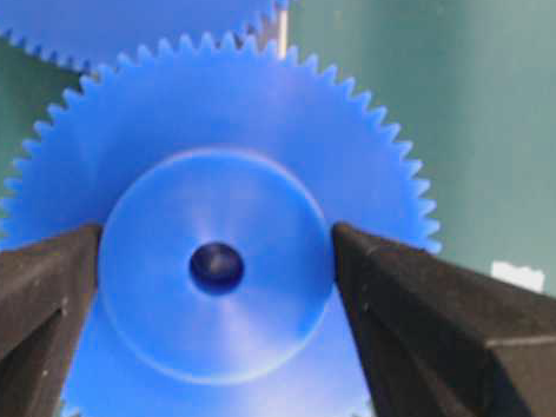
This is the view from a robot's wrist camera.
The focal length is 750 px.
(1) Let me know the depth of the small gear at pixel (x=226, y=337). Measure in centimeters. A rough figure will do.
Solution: 16 cm
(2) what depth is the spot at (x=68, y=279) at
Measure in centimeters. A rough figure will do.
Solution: 13 cm
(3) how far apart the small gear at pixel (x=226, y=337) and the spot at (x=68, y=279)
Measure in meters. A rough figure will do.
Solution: 0.04 m
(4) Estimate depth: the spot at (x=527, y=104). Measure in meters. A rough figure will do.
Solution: 0.25 m
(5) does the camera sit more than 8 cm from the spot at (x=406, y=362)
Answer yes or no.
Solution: Yes
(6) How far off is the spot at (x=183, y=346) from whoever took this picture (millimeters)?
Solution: 157 mm
